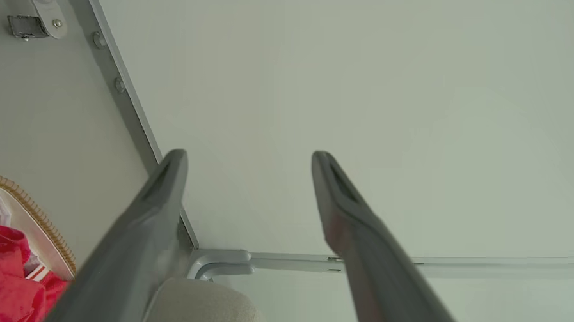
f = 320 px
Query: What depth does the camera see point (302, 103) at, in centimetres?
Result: 62.8 cm
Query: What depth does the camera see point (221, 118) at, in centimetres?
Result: 66.4 cm
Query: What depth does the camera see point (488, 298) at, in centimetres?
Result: 95.0 cm
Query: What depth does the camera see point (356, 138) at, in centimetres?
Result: 67.1 cm
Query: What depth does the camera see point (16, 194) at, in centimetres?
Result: 30.6 cm
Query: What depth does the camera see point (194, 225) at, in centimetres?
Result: 89.0 cm
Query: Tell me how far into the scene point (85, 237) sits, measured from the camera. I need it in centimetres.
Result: 58.1 cm
